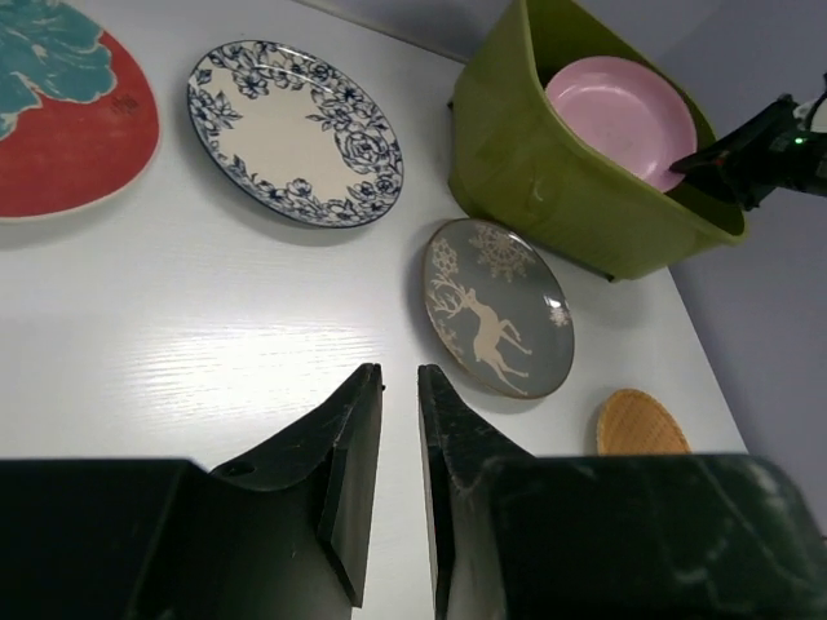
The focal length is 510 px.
- In this image, how far are the gripper's fingertips from the plate at [282, 122]?
- Roughly 414 mm.
